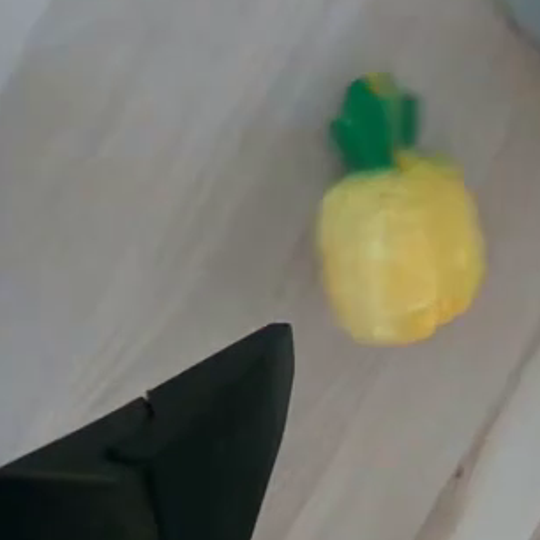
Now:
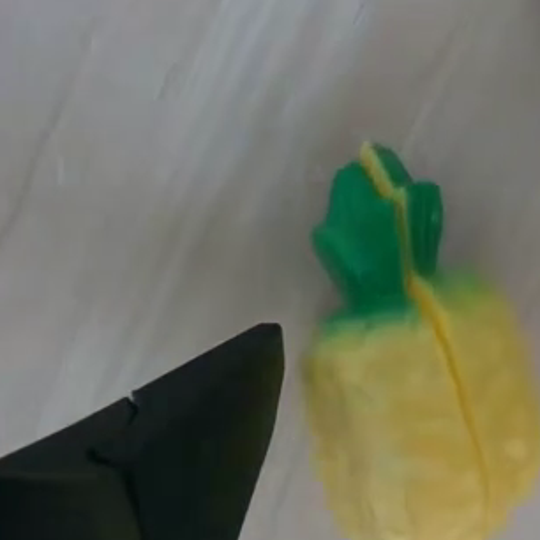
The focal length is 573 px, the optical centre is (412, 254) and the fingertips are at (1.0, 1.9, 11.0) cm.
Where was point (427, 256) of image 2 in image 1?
[410, 135]
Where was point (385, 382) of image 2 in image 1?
[379, 212]
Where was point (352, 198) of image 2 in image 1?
[357, 95]
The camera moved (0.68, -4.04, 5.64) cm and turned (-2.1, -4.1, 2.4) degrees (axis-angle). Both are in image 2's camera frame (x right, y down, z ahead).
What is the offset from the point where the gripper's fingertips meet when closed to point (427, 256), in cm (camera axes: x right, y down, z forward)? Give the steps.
In image 1: (410, 135)
Lens distortion: small
Without the rotation = (410, 135) rotated by (2.1, 4.1, -2.4) degrees = (446, 112)
Disparity in y = 112 − 256 = -144 px
Pixels from centre = 112 − 254 = -142 px
Depth = (focal length × move down − pixels from centre × move ahead) / disparity = (573 × (-4.04) − (-142) × 5.64) / (-144) = (-2314.92 − (-800.88)) / (-144) = -1514.04 / (-144) = 10.5 cm
Right of the camera = (x − centre x) × depth / focal length = (427 − 412) × 10.5 / 573 = 0.3 cm
Down from the camera = (y − centre y) × depth / focal length = (256 − 254) × 10.5 / 573 = 0.0 cm
From the fingertips = (right, down, depth) − fingertips = (0.3, 0.0, 10.5) − (1.0, 1.9, 11.0) = (-0.7, -1.9, -0.5) cm
Is that point where the fingertips would close? no
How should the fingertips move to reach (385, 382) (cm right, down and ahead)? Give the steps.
In image 1: (379, 212)
Lens distortion: small
Without the rotation = (379, 212) rotated by (2.1, 4.1, -2.4) degrees = (418, 191)
Disparity in y = 191 − 382 = -191 px
Pixels from centre = 191 − 254 = -63 px
Depth = (focal length × move down − pixels from centre × move ahead) / disparity = (573 × (-4.04) − (-63) × 5.64) / (-191) = (-2314.92 − (-355.32)) / (-191) = -1959.6 / (-191) = 10.3 cm
Right of the camera = (x − centre x) × depth / focal length = (385 − 412) × 10.3 / 573 = -0.5 cm
Down from the camera = (y − centre y) × depth / focal length = (382 − 254) × 10.3 / 573 = 2.3 cm
From the fingertips = (right, down, depth) − fingertips = (-0.5, 2.3, 10.3) − (1.0, 1.9, 11.0) = (-1.5, 0.4, -0.7) cm
Is that point where the fingertips would close? yes
